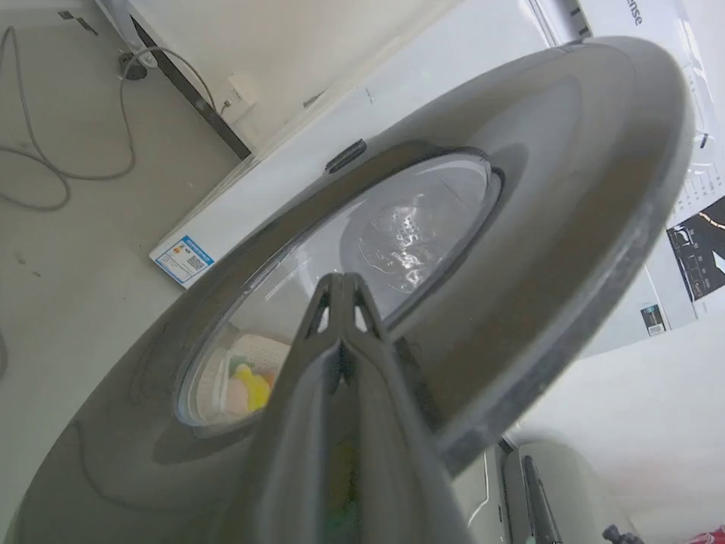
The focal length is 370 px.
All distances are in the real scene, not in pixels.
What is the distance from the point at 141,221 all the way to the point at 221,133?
416 mm

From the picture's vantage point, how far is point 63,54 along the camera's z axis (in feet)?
2.327

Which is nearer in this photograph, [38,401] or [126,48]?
[38,401]

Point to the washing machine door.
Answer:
(547,249)

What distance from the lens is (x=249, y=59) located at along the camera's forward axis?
91.1 centimetres

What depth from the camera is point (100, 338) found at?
0.583m

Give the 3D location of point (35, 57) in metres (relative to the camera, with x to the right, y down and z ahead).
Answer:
(-0.639, -0.419, 0.656)

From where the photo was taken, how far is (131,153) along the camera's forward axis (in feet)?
2.486

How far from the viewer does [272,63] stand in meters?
0.914

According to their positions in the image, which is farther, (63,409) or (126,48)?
(126,48)

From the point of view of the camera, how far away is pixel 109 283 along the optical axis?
625 millimetres

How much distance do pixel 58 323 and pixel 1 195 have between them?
22.4 centimetres

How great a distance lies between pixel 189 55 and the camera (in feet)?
3.150

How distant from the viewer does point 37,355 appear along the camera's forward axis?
1.655 feet

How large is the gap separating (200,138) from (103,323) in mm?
560

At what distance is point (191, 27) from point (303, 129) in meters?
0.727

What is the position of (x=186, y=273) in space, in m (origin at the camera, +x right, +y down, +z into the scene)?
(-0.342, 0.005, 0.706)

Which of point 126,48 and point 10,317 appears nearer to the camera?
point 10,317
